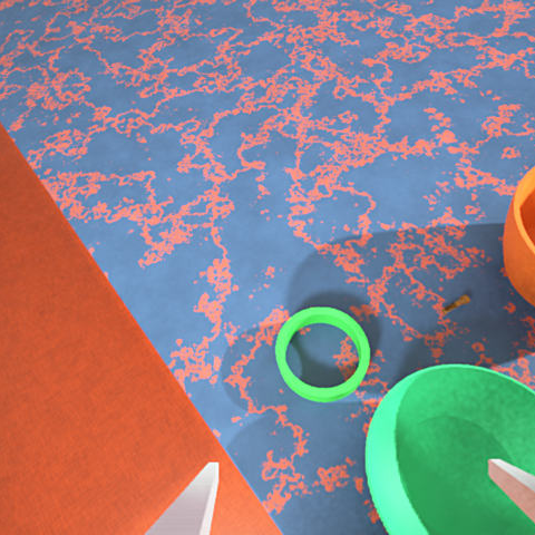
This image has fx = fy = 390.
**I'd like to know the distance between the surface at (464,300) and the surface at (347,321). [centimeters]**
12.7

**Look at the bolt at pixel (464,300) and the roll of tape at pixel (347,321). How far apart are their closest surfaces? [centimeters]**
9.0

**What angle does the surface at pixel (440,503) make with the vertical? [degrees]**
90

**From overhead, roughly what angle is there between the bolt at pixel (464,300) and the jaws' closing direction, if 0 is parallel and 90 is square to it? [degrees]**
27

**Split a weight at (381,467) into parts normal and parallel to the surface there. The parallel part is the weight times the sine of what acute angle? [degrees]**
47

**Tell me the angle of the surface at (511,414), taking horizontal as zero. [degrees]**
50

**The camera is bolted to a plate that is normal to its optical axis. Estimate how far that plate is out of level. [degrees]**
30

